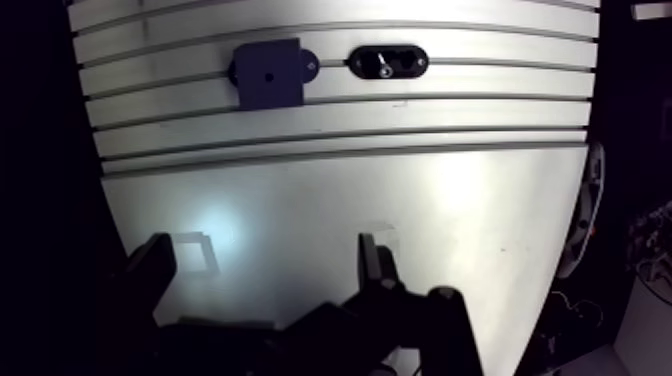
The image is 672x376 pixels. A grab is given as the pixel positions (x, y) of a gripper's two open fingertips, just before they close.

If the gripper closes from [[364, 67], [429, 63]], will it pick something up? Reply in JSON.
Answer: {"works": true}

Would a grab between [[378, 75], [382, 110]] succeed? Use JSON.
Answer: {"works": false, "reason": "finger_hits_object"}

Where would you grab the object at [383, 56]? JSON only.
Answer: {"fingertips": [[391, 45], [392, 81]]}

